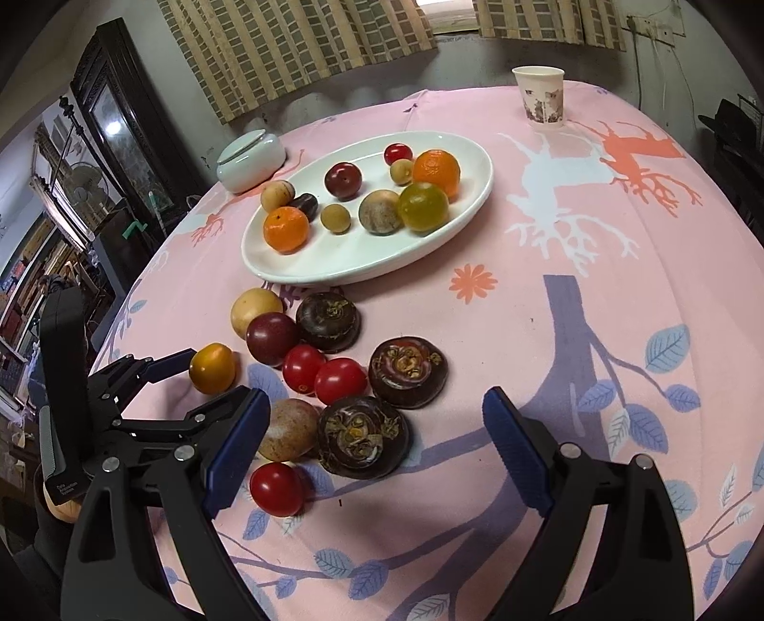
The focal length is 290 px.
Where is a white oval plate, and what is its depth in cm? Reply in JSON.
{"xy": [356, 255], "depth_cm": 24.0}
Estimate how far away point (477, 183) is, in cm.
23.3
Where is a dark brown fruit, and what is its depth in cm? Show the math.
Position in the image: (407, 367)
Endpoints: (373, 353), (441, 389)
Size in pixels = sqrt((441 - 373)^2 + (389 - 353)^2) = 77 px
True size: about 4.2 cm
Distance = focal length * true size / size in pixels = 290 * 4.2 / 77 = 15.8 cm
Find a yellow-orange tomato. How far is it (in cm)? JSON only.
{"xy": [213, 365], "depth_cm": 19.5}
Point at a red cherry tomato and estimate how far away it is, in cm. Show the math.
Position in the image: (340, 378)
Endpoints: (314, 387), (364, 371)
Size in pixels = sqrt((364 - 314)^2 + (387 - 371)^2) = 52 px
True size: about 3.0 cm
Distance = focal length * true size / size in pixels = 290 * 3.0 / 52 = 16.7 cm
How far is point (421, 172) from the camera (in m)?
0.224
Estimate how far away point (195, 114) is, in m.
0.985
